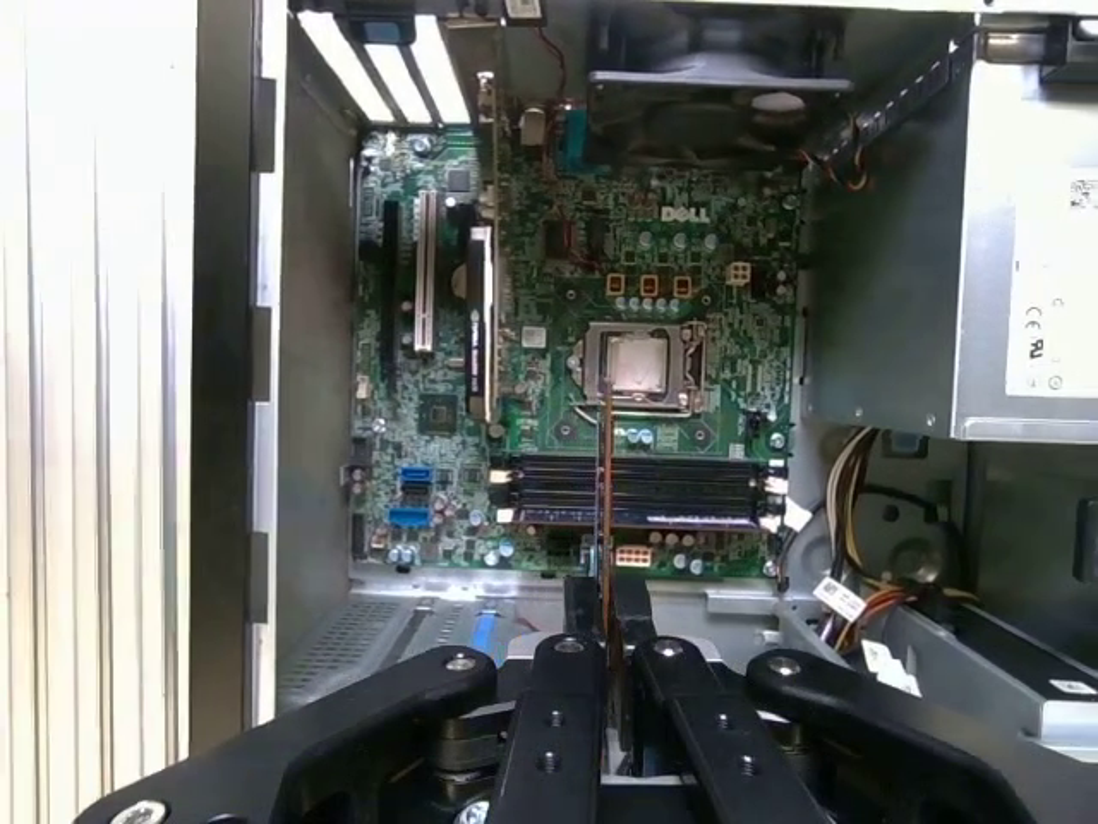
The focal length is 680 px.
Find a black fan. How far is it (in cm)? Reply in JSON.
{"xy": [711, 86], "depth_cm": 23.4}
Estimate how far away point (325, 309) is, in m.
0.339
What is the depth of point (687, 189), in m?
0.373
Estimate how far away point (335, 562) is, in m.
0.365
